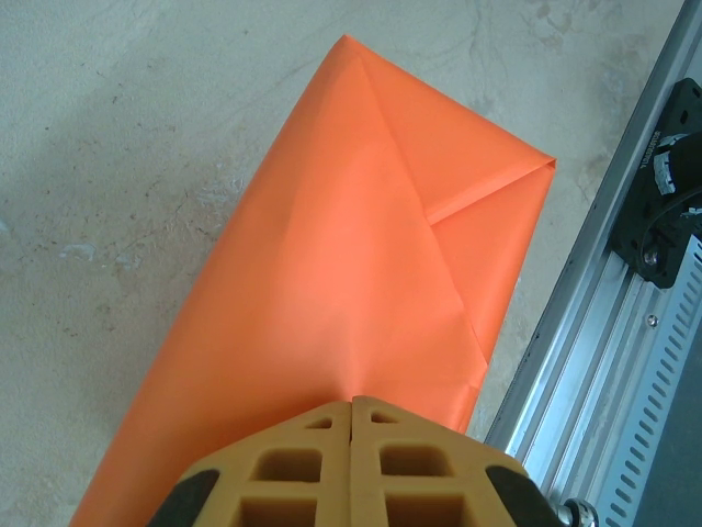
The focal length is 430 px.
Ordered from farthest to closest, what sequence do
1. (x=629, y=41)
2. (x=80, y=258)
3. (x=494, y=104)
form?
(x=629, y=41)
(x=494, y=104)
(x=80, y=258)

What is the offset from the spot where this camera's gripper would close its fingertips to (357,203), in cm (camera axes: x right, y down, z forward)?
(0.1, -4.7, 0.1)

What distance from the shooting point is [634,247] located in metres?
0.340

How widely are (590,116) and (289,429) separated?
0.380 metres

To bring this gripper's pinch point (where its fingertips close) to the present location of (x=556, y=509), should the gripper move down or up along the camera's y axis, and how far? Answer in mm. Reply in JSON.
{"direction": "down", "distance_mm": 128}

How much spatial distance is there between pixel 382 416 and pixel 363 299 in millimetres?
25

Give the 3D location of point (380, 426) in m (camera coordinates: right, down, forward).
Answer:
(0.006, 0.030, 0.077)

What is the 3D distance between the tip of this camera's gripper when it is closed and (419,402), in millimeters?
16

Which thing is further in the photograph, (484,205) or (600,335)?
(600,335)

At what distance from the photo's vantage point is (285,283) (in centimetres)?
8.9

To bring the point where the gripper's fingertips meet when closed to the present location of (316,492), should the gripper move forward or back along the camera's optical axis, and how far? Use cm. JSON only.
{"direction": "back", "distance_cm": 3.5}

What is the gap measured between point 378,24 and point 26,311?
267 millimetres

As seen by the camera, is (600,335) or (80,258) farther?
(600,335)

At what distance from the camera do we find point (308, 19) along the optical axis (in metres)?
0.270

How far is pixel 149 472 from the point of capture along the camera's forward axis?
0.080 m

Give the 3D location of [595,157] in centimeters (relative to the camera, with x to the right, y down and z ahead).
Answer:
(20.4, -8.5, 34.9)

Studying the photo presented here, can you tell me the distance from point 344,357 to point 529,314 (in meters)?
0.249

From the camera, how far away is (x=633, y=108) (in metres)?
0.374

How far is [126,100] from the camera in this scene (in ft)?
0.738

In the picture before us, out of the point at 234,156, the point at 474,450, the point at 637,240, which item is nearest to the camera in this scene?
the point at 474,450

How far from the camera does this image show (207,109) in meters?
0.240

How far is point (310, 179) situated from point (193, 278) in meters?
0.155

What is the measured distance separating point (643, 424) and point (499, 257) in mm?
323

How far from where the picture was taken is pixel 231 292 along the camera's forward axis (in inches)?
3.45

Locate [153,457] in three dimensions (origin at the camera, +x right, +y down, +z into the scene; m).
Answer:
(-0.037, 0.037, 0.080)

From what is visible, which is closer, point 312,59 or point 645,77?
point 312,59

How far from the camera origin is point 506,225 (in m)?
0.106
